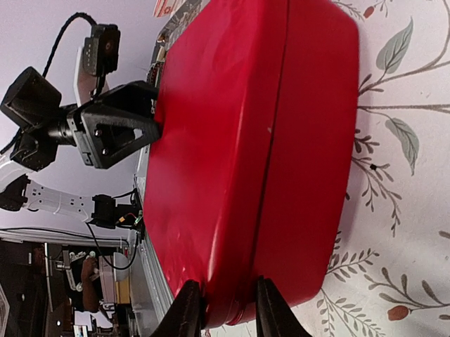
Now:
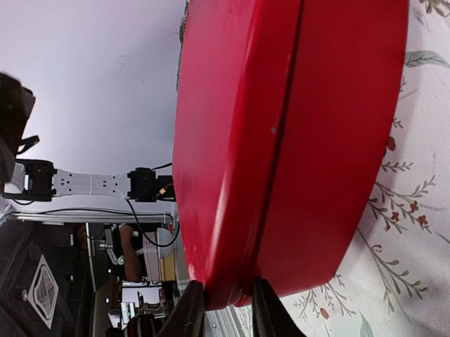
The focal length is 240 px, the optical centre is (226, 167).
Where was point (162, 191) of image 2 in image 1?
[122, 219]
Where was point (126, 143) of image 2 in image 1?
[89, 170]
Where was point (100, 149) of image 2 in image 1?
[64, 173]
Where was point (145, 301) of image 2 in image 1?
[98, 325]
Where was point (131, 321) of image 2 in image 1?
out of view
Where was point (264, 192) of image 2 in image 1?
moved
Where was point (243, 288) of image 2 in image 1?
on the gripper
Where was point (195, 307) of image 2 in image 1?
on the gripper
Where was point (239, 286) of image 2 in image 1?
on the gripper
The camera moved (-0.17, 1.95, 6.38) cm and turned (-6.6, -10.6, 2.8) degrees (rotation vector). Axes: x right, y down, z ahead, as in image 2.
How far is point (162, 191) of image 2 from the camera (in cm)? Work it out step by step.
Match in image 1: (122, 219)
Lens distortion: too large to triangulate
Depth ≈ 56.3 cm
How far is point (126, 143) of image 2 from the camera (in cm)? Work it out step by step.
Match in image 1: (89, 170)
Lens distortion: too large to triangulate
Depth ≈ 76.4 cm
